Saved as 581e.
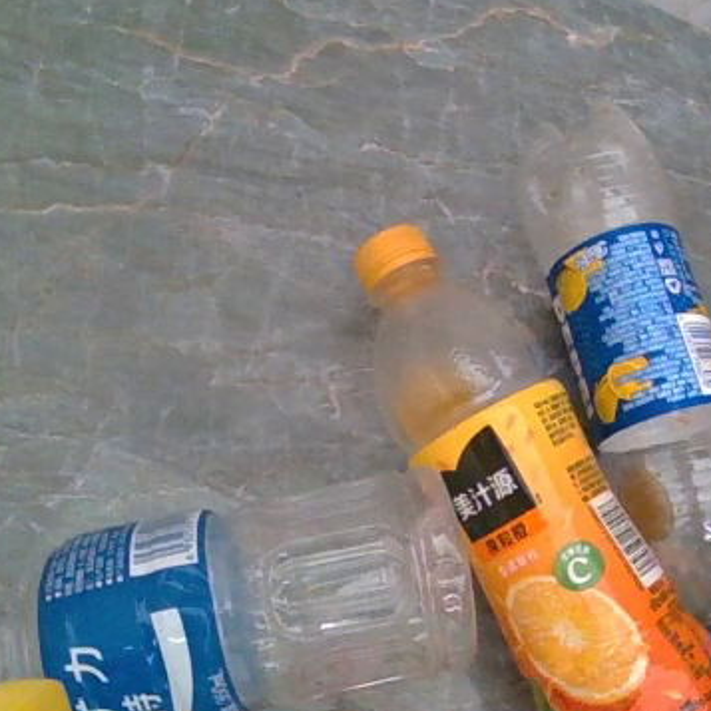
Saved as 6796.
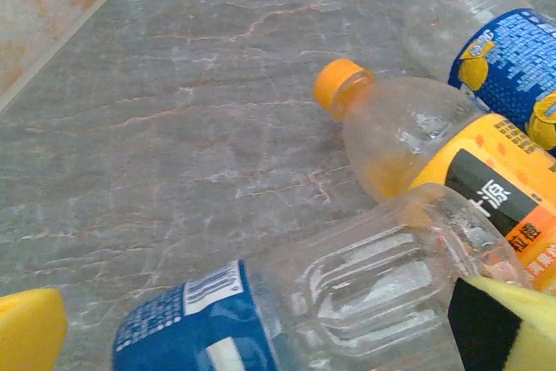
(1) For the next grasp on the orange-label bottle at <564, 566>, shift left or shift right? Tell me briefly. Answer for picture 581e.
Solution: Relative to the gripper, the orange-label bottle at <564, 566> is on the right.
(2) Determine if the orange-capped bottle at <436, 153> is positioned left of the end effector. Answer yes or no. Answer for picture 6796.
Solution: no
